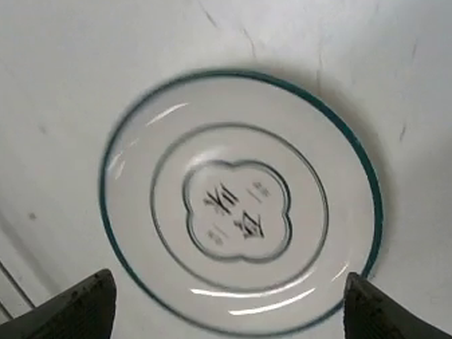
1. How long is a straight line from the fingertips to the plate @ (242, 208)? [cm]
approx 20.2 cm
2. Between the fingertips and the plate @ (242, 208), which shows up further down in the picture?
the fingertips
